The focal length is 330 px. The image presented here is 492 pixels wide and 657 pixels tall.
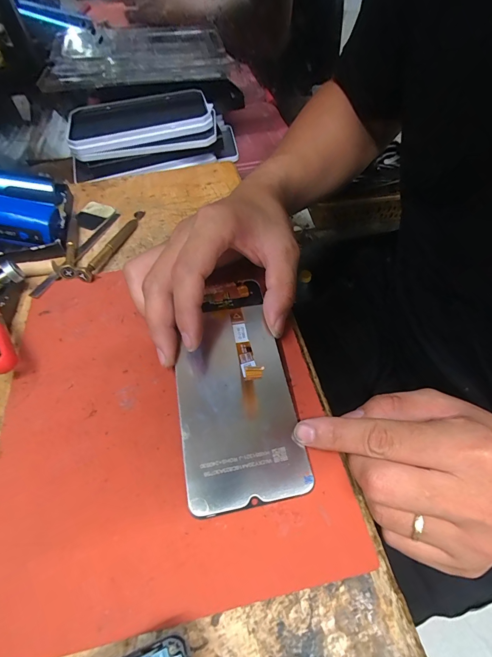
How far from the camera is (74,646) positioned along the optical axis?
145 millimetres

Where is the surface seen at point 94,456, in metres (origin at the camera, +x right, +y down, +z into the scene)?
(-0.092, 0.078, 0.199)

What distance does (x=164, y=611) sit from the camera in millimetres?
150

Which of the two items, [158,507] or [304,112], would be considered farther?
[304,112]

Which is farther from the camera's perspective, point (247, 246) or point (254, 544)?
point (247, 246)

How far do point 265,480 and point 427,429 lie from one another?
91mm

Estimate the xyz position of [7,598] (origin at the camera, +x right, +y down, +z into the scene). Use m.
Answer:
(-0.116, 0.132, 0.156)

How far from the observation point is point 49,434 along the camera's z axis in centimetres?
20.8

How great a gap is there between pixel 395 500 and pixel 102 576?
15.1 cm

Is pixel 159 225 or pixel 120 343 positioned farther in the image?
pixel 159 225

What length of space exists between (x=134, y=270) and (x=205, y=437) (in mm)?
124

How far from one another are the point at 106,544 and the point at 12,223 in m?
0.271

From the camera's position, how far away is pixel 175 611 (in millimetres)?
150

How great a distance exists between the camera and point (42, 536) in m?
0.172

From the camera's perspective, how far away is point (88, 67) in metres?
0.474

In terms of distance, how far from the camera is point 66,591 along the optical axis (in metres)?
0.156

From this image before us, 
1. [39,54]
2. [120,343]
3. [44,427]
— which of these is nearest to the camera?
[44,427]

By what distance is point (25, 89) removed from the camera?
718 millimetres

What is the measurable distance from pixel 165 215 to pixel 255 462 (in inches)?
10.77

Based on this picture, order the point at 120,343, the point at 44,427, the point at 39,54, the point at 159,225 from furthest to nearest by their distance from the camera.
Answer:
the point at 39,54, the point at 159,225, the point at 120,343, the point at 44,427

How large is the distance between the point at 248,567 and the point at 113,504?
81mm

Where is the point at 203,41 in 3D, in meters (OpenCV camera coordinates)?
(-0.066, -0.460, 0.561)

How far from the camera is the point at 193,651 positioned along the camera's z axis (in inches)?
5.71
